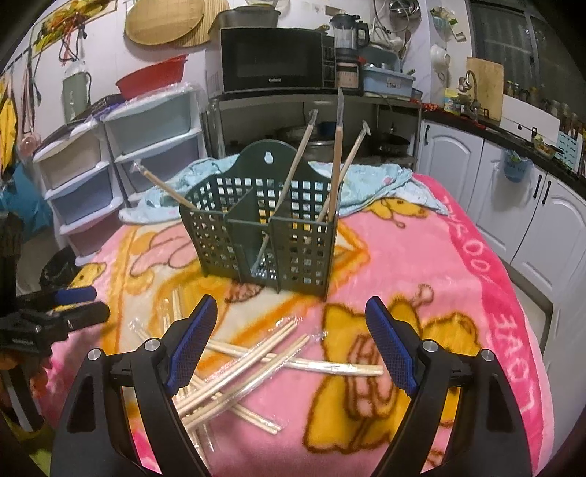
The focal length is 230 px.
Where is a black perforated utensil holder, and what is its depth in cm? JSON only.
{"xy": [230, 222], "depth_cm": 22.7}
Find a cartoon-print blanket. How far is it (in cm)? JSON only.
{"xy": [430, 265], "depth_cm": 28.4}
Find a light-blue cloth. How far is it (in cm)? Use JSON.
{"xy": [367, 184], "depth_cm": 46.2}
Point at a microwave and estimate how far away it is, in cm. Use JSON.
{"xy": [245, 58], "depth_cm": 56.2}
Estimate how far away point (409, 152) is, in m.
1.23
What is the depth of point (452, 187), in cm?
106.6
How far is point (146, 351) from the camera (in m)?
0.06
